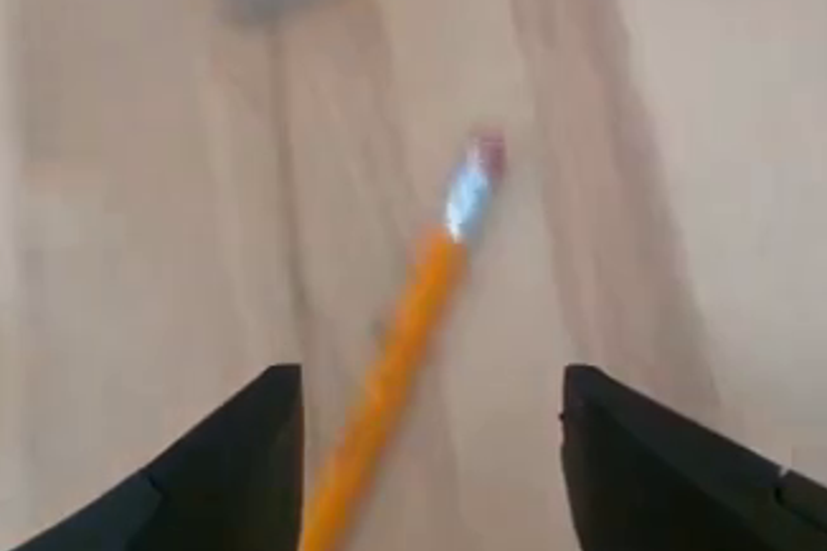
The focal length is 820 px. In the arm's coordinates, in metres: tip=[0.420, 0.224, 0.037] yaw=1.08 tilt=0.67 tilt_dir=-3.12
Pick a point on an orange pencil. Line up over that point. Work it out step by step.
Orange pencil: at (407, 316)
Going straight down, the gripper lands at: (497, 409)
Error right in the image: about -0.017 m
Error up in the image: about 0.017 m
Image right, in the arm's axes = (cos(yaw), sin(yaw)) = (cos(1.08), sin(1.08)) = (0.471, 0.882)
Image up, in the arm's axes = (-sin(yaw), cos(yaw)) = (-0.882, 0.471)
Move = error right * image right + error up * image up = -0.017 * (0.471, 0.882) + 0.017 * (-0.882, 0.471) = (-0.023, -0.007) m
Goal = tip + move = (0.420, 0.224) + (-0.023, -0.007) = (0.397, 0.217) m
Length of the move = sqrt((-0.023)^2 + (-0.007)^2) = 0.024 m
Lined up before the move (within 0.02 m)? 0.024 >= 0.02, so no
